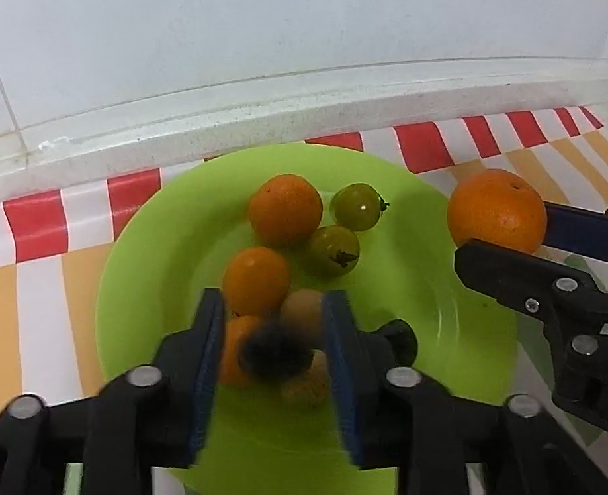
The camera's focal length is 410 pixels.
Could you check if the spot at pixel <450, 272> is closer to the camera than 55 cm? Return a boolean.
true
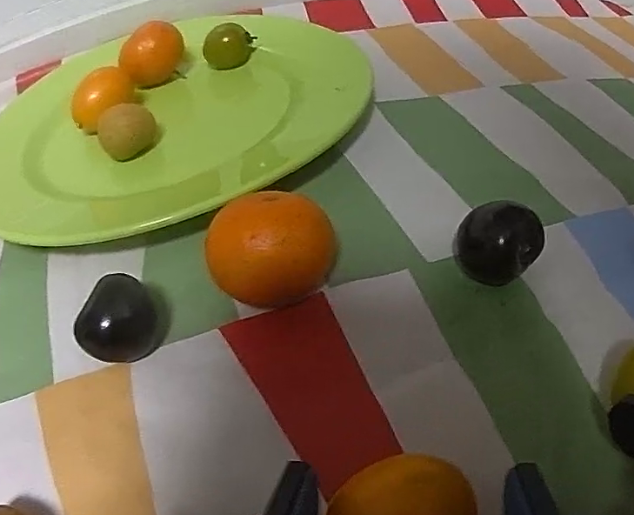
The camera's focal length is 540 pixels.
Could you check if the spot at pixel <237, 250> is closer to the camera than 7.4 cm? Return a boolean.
false
